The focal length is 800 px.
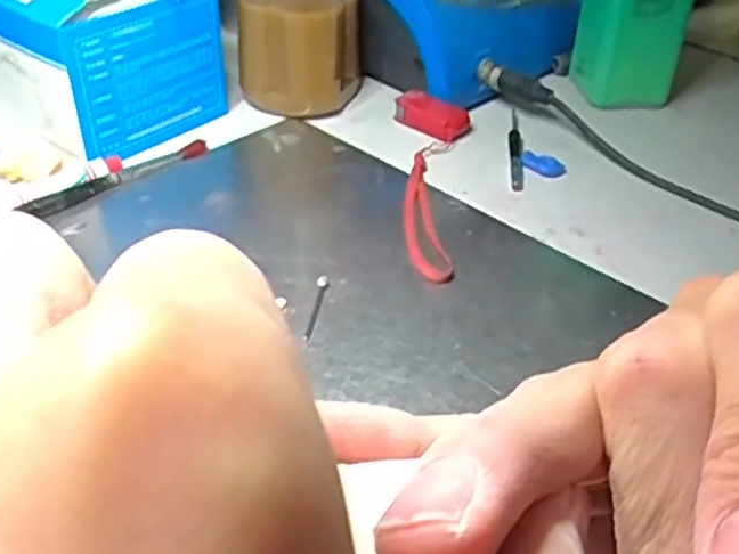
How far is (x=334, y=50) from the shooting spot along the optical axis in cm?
47.1

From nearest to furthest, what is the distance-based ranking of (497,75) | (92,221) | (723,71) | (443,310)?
(443,310) → (92,221) → (497,75) → (723,71)

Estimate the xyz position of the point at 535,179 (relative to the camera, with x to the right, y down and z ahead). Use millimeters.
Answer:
(93, -55, 442)

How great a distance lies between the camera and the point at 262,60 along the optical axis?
1.555 ft

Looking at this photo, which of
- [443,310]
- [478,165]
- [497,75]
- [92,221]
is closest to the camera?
[443,310]

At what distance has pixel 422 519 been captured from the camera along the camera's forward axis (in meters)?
0.09

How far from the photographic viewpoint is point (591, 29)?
1.669 feet

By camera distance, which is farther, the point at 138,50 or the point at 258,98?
the point at 258,98

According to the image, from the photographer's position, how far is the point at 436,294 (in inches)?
13.96

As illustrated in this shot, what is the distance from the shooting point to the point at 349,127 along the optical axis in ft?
1.60

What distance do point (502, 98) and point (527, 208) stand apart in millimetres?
120

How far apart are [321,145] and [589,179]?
157mm

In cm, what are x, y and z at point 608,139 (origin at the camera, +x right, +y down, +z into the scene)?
(13.9, -8.0, 45.9)

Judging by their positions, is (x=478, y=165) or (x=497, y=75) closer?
(x=478, y=165)

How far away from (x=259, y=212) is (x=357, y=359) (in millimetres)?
120

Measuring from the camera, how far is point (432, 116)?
47.3 centimetres

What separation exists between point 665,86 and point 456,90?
13.5 cm

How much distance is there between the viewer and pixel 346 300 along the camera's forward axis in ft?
1.15

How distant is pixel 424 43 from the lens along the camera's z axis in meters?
0.48

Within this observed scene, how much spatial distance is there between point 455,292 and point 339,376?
76mm

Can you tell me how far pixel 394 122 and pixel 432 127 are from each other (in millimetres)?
29

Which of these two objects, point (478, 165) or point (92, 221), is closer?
point (92, 221)

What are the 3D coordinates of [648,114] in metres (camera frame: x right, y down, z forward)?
(0.181, -0.106, 0.511)
